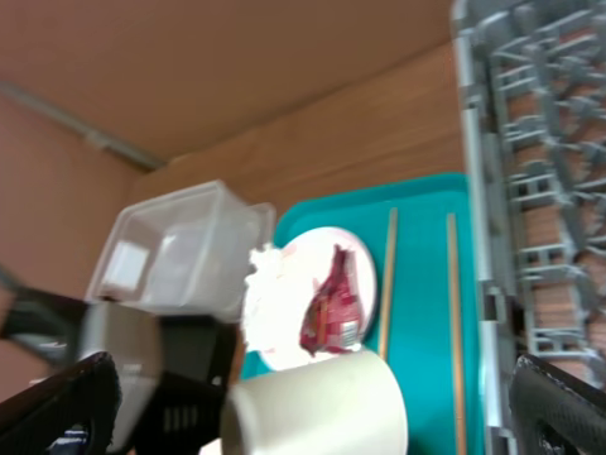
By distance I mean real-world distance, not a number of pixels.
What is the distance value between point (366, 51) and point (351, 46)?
0.076ft

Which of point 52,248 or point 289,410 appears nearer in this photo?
point 289,410

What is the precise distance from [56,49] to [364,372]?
2.606 ft

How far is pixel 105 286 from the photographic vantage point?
29.61 inches

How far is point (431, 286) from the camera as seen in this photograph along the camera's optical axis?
41.8 centimetres

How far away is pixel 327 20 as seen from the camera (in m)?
0.553

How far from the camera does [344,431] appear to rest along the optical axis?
0.196 metres

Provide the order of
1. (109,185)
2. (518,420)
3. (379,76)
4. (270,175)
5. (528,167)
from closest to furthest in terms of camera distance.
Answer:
(518,420) < (528,167) < (379,76) < (270,175) < (109,185)

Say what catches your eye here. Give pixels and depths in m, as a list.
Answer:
- teal tray (426, 253): 0.437 m

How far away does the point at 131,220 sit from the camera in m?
0.784

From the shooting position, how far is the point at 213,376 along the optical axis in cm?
54.1

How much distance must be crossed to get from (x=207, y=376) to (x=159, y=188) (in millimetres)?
568

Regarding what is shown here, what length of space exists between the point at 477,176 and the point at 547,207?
0.345 ft

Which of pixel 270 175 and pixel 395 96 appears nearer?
pixel 395 96

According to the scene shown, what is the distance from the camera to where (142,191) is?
3.428 feet

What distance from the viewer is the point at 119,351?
14.3 cm

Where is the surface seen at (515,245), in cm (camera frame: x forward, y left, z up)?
(35.4, -18.7, -1.6)

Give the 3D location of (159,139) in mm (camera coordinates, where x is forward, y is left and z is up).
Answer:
(946, 328, 202)
